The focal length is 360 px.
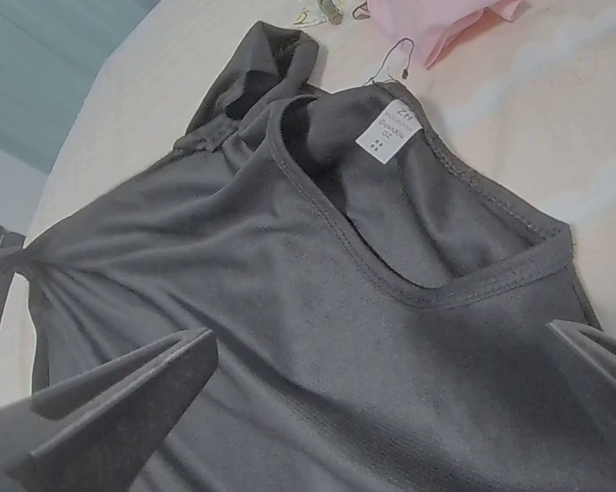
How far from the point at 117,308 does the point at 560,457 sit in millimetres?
340

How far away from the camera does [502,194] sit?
0.139m

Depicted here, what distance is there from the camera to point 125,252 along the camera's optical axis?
1.145 ft

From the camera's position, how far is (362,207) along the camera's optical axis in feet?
0.623

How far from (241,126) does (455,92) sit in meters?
0.170

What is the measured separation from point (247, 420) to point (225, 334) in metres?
0.054

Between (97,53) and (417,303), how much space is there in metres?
2.038

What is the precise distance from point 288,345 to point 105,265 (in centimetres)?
26.5

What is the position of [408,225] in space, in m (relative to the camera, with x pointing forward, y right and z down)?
(0.168, 0.048, -0.009)

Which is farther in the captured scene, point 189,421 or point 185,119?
point 185,119

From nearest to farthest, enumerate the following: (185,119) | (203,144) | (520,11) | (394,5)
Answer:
(520,11) → (394,5) → (203,144) → (185,119)

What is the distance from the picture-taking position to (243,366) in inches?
8.39

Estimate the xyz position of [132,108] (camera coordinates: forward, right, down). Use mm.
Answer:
(599, -328, -232)

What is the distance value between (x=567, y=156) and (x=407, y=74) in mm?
115

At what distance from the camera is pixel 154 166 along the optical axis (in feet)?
1.253

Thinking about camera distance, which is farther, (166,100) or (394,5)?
(166,100)

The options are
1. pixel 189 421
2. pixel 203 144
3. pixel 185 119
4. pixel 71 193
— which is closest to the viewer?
pixel 189 421

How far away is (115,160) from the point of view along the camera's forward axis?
1.782 ft

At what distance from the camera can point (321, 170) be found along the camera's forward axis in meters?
0.213

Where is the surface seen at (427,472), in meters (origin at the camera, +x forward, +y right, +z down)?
(0.130, 0.043, 0.091)

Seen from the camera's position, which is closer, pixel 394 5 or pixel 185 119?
pixel 394 5

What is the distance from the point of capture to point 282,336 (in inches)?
7.94

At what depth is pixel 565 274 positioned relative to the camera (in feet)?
0.373
